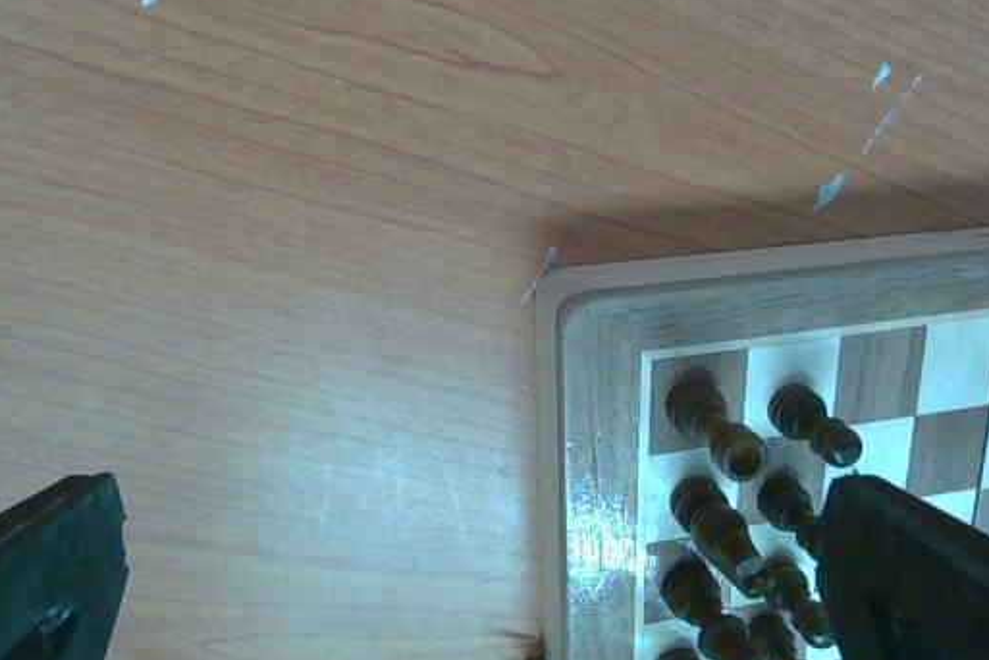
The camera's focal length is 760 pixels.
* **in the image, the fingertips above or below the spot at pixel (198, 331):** Below
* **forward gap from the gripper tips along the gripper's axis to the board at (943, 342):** 0.126 m
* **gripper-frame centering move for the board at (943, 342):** Right 0.145 m / down 0.051 m
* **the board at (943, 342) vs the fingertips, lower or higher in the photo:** Higher
